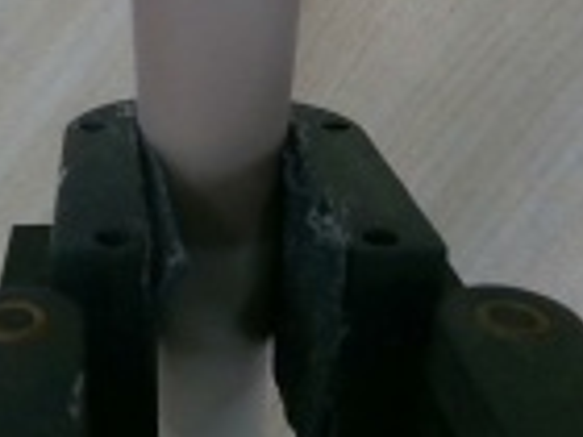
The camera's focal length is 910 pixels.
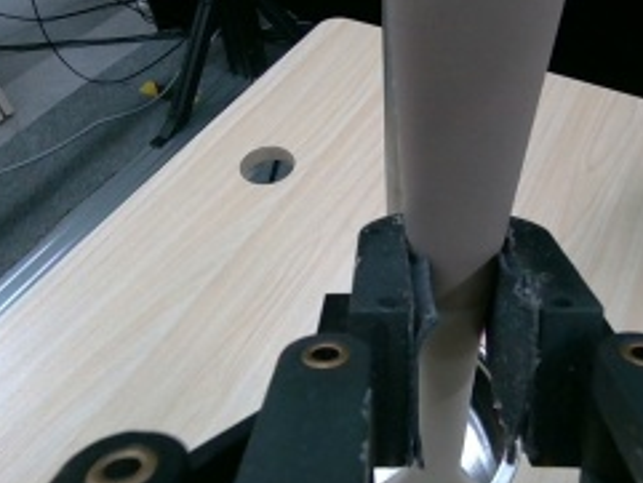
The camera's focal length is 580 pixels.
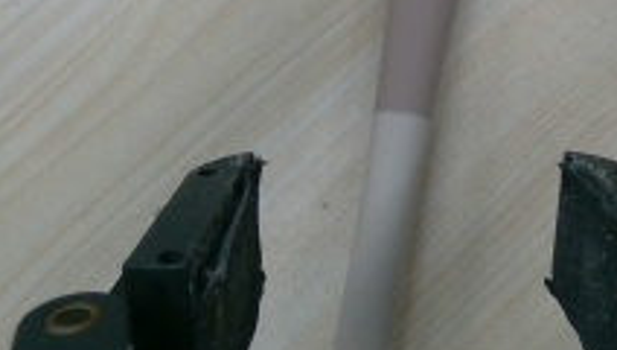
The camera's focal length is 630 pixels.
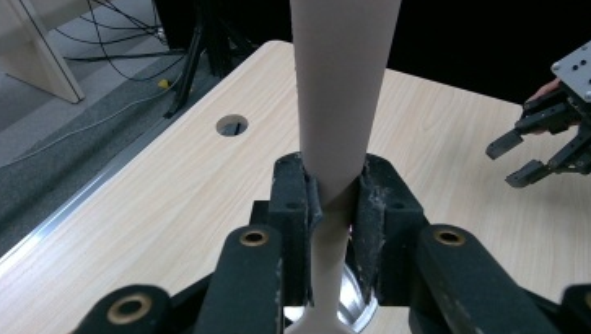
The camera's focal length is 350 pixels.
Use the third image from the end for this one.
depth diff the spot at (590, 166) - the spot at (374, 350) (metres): 0.419
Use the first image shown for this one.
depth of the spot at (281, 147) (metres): 0.094
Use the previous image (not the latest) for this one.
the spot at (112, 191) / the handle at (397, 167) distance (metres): 0.081
